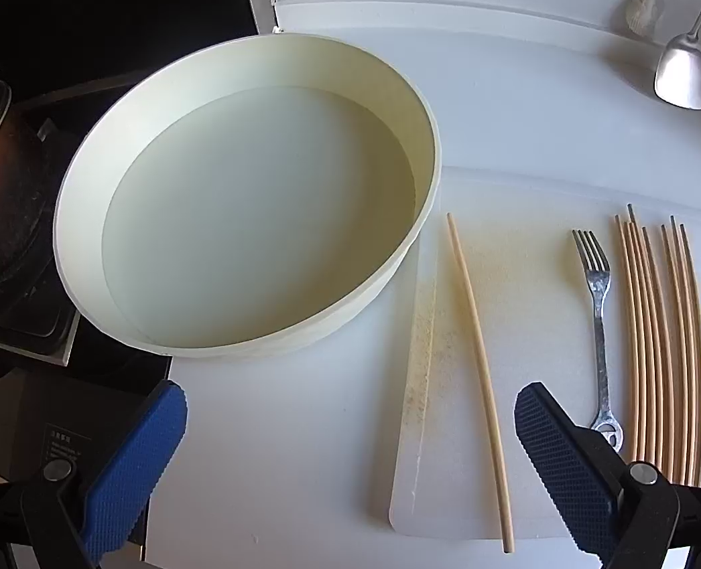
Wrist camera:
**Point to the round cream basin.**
<244, 197>

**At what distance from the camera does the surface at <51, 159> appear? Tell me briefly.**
Looking through the camera, the surface at <51, 159> is about 0.288 m away.

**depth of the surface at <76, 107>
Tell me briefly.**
The distance from the camera to the surface at <76, 107> is 0.433 m.

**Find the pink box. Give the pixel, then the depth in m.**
I can't spot any pink box.

